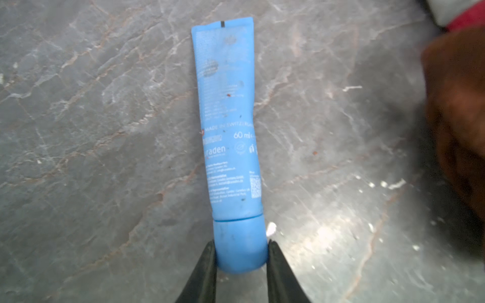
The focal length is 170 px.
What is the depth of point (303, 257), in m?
0.112
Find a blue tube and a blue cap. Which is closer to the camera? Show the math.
Blue tube: at (223, 40), depth ≈ 11.0 cm
Blue cap: at (240, 236), depth ≈ 8.1 cm
Comparison: 8.1 < 11.0
Closer to the camera: blue cap
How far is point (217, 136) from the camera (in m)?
0.092
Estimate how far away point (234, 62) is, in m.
0.105
